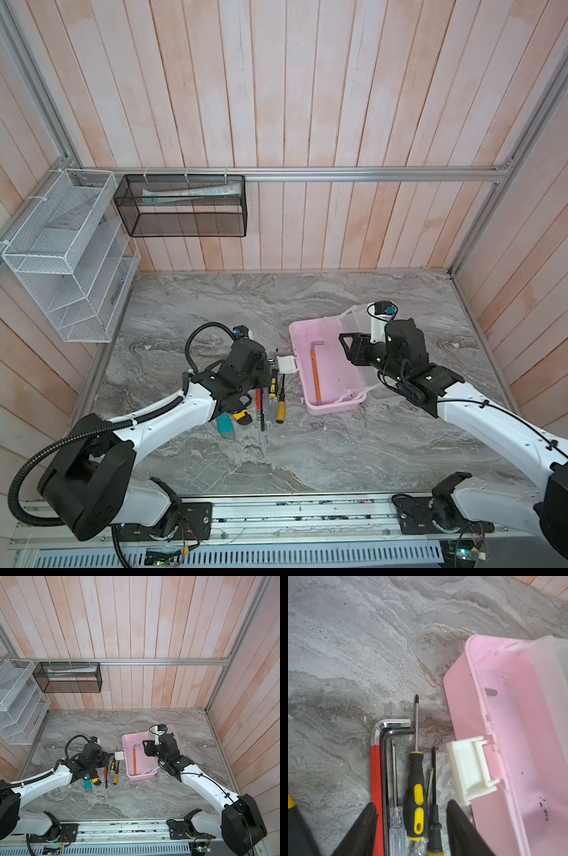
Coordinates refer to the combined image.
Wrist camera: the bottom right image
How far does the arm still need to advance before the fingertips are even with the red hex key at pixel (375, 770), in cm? 7.2 cm.
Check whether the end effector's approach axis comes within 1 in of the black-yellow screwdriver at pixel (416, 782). No.
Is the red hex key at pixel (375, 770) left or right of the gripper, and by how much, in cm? 3.9 cm left.
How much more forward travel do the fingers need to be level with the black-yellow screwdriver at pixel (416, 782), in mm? 67 mm.
